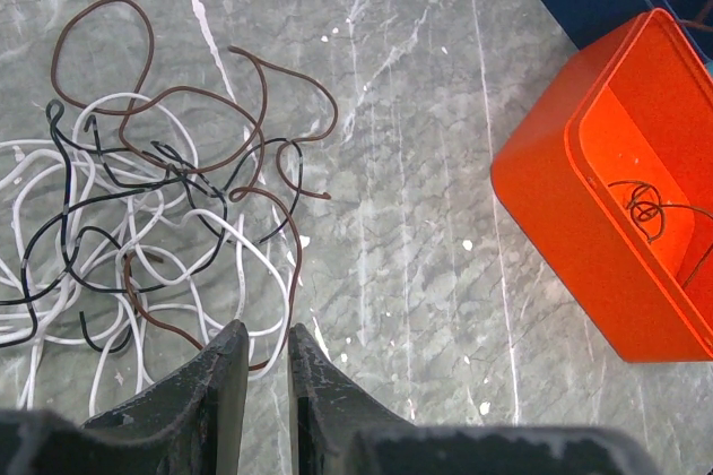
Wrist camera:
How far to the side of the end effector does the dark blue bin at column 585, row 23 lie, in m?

From here, 0.235 metres right.

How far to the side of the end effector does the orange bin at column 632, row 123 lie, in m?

From here, 0.289 metres right.

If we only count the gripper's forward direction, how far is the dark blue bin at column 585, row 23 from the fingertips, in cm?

Still 30.9 centimetres.

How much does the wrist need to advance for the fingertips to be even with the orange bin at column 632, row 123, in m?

Around 0.270 metres to go.

